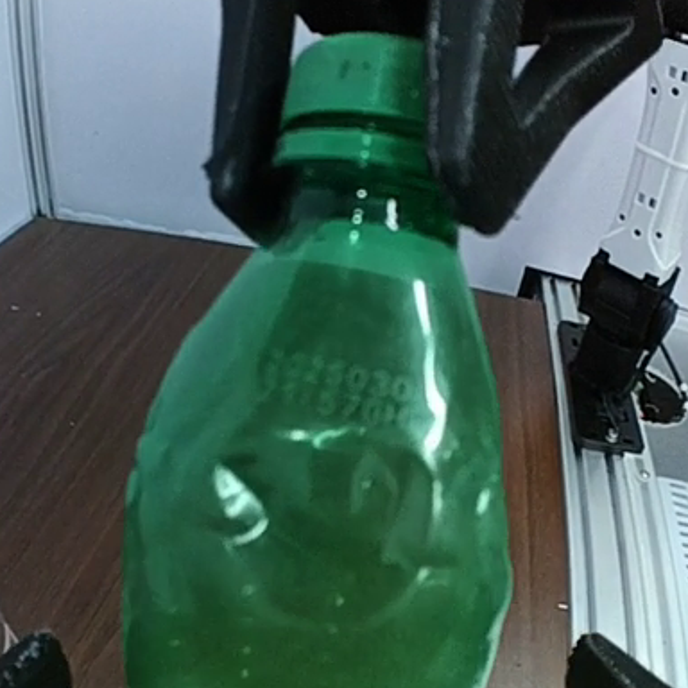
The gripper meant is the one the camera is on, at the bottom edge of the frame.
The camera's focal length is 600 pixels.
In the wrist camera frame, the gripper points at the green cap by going up.
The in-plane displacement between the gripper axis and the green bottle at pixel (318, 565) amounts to 0 cm left and 4 cm up.
